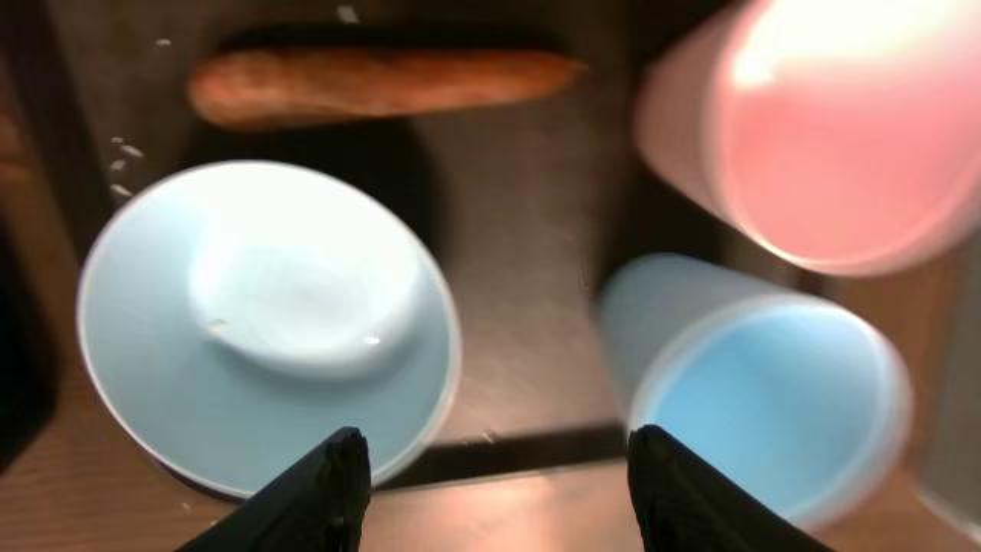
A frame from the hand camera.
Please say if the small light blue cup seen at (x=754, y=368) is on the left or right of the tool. right
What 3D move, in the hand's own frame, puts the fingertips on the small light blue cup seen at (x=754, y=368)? Right by 9.1 centimetres, down by 3.2 centimetres, forward by 6.9 centimetres
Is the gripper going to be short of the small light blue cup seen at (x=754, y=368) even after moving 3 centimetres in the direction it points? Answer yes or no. Yes
